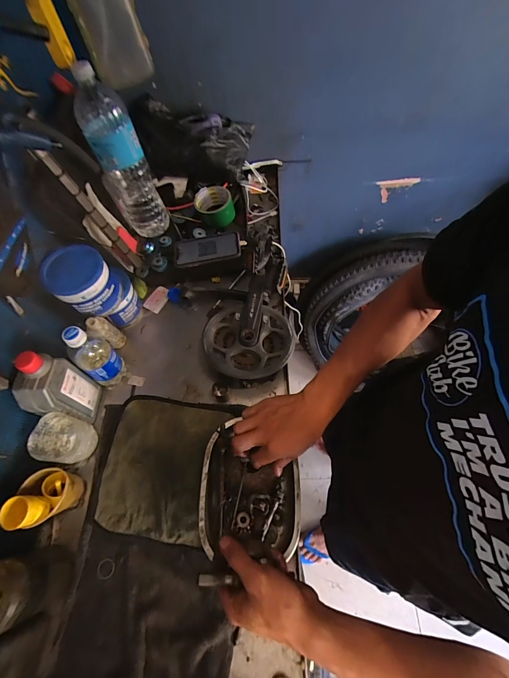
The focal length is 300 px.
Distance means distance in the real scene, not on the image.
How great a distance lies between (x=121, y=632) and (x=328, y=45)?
0.952 metres

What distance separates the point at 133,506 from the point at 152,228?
1.895 ft

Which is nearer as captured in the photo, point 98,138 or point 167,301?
point 98,138

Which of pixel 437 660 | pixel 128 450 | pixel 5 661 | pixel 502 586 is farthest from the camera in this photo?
pixel 128 450

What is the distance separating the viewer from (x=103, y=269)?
53.0 centimetres

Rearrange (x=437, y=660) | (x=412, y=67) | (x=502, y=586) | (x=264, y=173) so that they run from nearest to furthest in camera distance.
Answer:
1. (x=502, y=586)
2. (x=437, y=660)
3. (x=412, y=67)
4. (x=264, y=173)

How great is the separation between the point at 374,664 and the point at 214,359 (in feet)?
1.409

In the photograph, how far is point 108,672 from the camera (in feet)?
1.322

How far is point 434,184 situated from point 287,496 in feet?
3.383

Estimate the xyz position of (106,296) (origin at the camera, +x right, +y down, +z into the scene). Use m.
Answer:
(-0.269, -0.077, 0.544)

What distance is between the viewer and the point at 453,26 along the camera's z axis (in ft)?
1.843

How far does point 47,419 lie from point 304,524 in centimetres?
105.5

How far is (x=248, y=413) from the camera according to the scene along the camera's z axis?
44.5 centimetres

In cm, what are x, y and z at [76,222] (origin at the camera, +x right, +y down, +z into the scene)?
(-31.9, -20.8, 53.6)

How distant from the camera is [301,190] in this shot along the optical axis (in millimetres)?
932

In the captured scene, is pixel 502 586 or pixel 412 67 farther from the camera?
pixel 412 67

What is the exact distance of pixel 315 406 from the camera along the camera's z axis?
1.389 ft

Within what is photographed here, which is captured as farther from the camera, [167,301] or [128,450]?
[167,301]

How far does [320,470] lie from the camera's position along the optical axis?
51.99 inches

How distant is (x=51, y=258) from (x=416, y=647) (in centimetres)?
70.7

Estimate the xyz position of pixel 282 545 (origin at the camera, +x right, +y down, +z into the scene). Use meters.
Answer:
(0.043, 0.312, 0.452)

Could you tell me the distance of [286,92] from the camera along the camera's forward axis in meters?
0.666

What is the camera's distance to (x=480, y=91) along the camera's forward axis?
0.727 m
